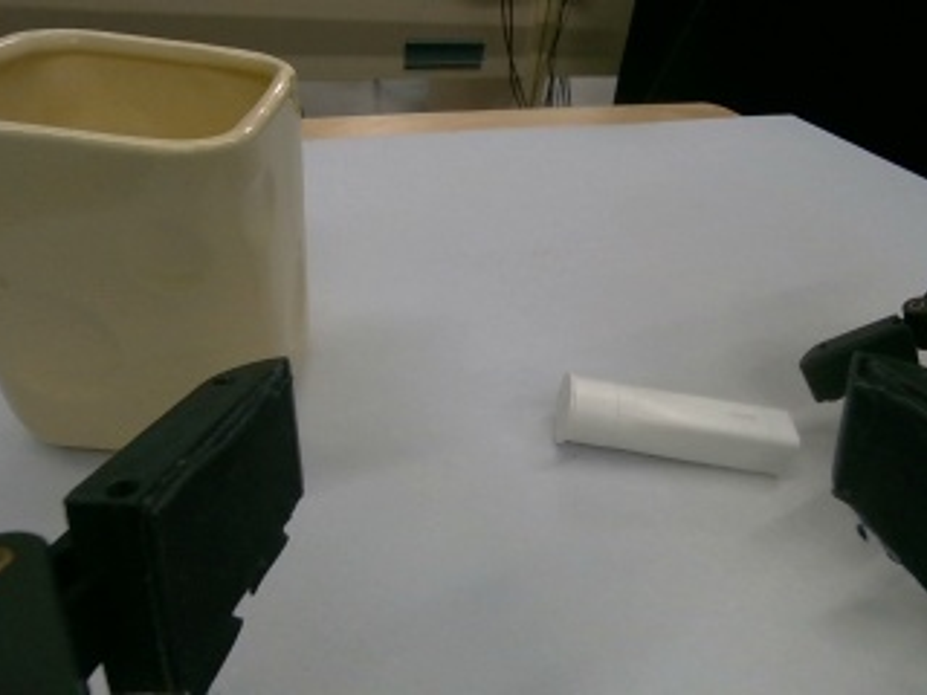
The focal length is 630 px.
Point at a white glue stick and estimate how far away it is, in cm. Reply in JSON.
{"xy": [644, 421], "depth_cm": 22.8}
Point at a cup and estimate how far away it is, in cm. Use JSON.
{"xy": [94, 149], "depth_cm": 13.7}
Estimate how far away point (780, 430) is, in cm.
23.4
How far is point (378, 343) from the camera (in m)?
0.272
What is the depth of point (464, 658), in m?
0.172
